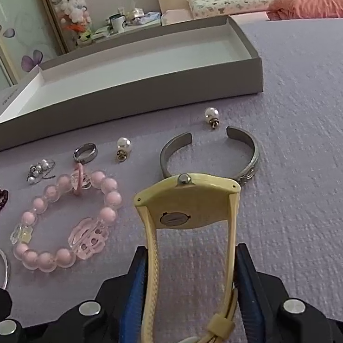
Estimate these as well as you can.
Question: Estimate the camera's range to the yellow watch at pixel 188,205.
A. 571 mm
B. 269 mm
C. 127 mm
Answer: C. 127 mm

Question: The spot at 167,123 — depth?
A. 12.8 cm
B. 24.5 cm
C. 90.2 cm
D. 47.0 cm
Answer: B. 24.5 cm

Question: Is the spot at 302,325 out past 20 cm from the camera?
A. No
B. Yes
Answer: A. No

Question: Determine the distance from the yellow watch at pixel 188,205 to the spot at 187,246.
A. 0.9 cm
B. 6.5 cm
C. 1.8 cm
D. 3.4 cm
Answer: D. 3.4 cm

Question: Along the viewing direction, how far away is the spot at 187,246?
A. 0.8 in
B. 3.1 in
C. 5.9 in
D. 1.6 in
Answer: C. 5.9 in

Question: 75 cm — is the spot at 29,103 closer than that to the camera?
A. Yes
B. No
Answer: A. Yes

